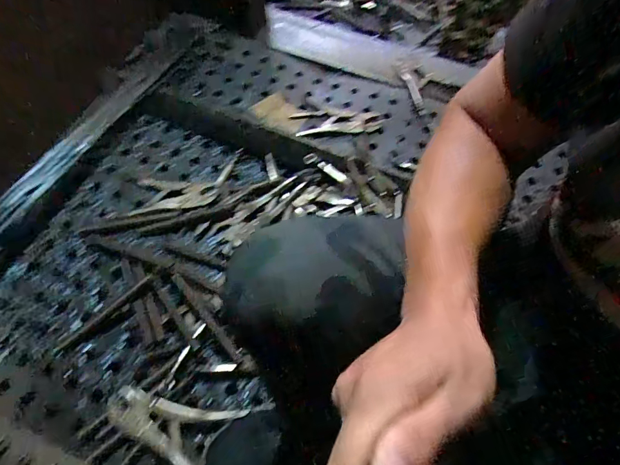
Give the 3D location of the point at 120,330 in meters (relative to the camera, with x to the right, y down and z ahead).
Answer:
(-0.343, 0.178, 0.770)

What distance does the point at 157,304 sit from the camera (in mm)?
791

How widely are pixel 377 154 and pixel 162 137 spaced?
1.634 ft

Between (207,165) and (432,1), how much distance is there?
4.057 feet

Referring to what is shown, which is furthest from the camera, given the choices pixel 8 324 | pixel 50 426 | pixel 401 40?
pixel 401 40

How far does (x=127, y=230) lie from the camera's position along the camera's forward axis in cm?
86.1

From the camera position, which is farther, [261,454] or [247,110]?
[247,110]

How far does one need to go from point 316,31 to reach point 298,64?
0.15 m

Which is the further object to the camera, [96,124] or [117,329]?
[96,124]

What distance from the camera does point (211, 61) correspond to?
3.515 ft

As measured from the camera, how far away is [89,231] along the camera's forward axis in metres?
0.84

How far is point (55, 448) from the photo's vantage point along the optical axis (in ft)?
2.09

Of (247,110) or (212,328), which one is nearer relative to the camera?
(212,328)

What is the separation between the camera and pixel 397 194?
86.8 centimetres

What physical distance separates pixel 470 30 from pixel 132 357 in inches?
49.96

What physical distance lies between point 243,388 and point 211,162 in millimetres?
491

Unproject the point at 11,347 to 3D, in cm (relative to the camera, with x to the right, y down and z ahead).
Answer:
(-52.4, 20.2, 74.6)

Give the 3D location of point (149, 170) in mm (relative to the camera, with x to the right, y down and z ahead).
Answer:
(-355, -138, 942)

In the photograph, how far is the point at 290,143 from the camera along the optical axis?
946 millimetres

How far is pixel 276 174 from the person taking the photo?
0.90 m

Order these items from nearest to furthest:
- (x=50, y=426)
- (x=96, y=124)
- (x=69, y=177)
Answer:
1. (x=50, y=426)
2. (x=69, y=177)
3. (x=96, y=124)

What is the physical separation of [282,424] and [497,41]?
48.35 inches

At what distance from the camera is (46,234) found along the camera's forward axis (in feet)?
2.78
